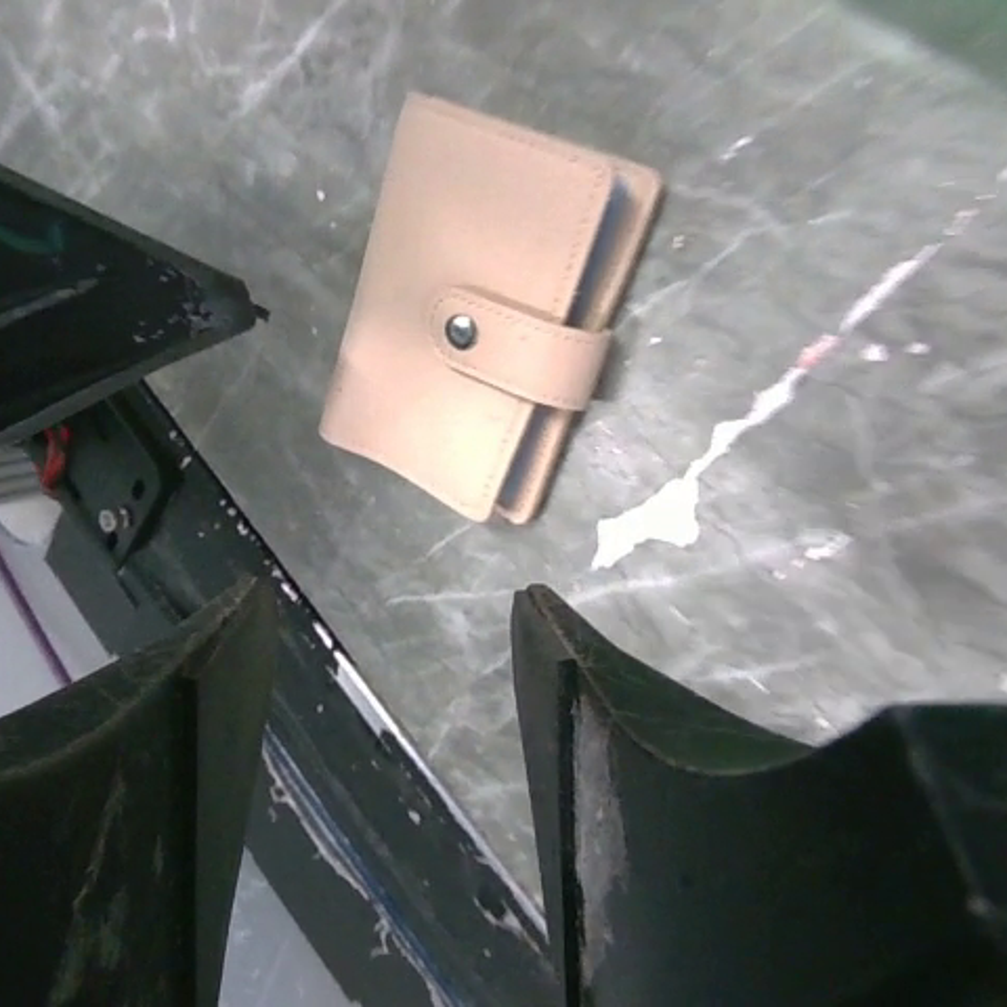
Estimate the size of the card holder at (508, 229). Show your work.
Real span ≈ 10.2 cm
Edges: (420, 488), (537, 136)
Span in the image = √((537 − 420)² + (488 − 136)²) = 371 px
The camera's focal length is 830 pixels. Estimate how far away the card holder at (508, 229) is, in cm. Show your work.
Distance = focal length × real span ÷ span in the image = 830 × 10.2 ÷ 371 = 22.8 cm
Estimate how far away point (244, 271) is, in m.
0.30
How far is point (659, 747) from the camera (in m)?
0.07
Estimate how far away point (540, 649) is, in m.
0.11
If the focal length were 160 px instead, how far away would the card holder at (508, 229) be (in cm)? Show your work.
Distance = focal length × real span ÷ span in the image = 160 × 10.2 ÷ 371 = 4.4 cm
